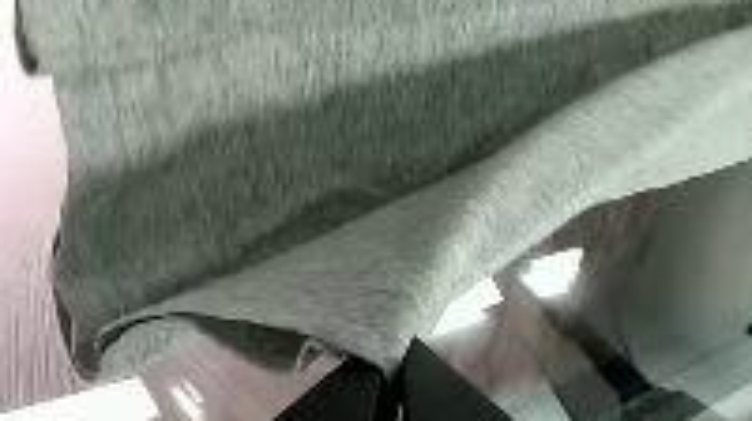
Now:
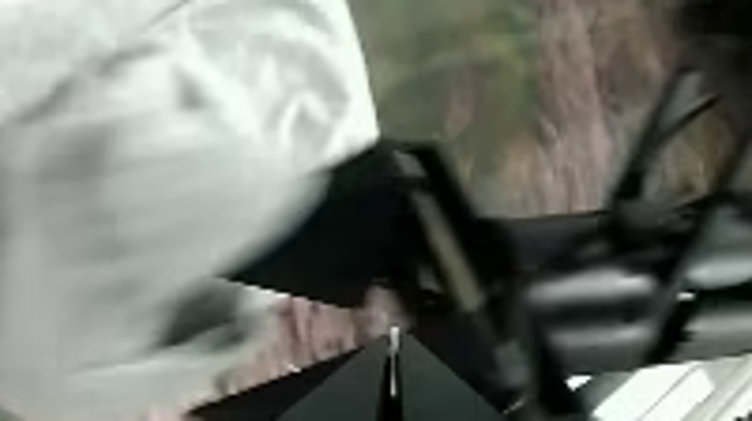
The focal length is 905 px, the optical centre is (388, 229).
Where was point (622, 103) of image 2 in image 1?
out of view
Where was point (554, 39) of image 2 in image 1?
out of view
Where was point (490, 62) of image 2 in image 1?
out of view
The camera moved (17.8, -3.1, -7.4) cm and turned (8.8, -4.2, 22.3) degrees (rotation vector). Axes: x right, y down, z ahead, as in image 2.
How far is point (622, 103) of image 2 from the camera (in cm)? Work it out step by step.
In image 1: out of view, so can't triangulate
Depth ~ 69.1 cm
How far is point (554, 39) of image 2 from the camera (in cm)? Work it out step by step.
In image 1: out of view, so can't triangulate
Depth ~ 61.9 cm
